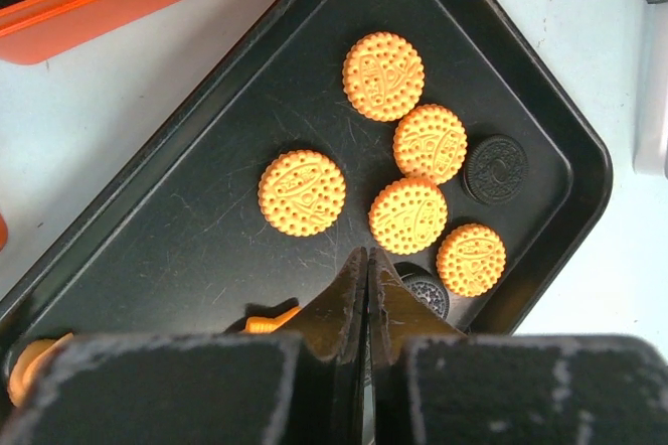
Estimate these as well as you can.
The physical width of the orange cookie @ (x=383, y=67) comes out to 5 cm.
Between the black tray and the orange box @ (x=33, y=29), the greater distance from the camera belongs to the black tray.
